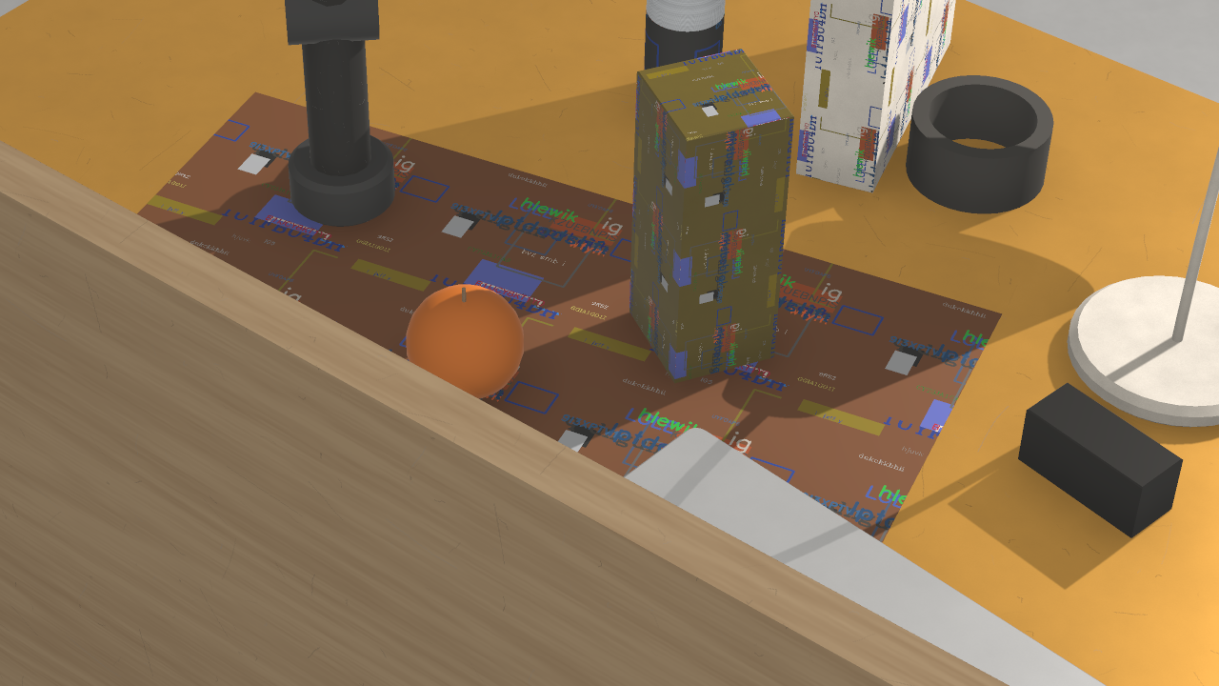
### How far away from the viewer does pixel (x=402, y=197) sit?
1.76 metres

### the camera and pixel (x=268, y=674) less than 0.4 metres apart? (Y/N)
N

### I need to know which is nearer the camera, pixel (x=794, y=134) or the box at (x=1099, y=459).
the box at (x=1099, y=459)

### Please tell me the depth of pixel (x=759, y=244) as seen from the camera.
1.57 metres

### How far does the camera sit from pixel (x=215, y=159)?
1.79 metres

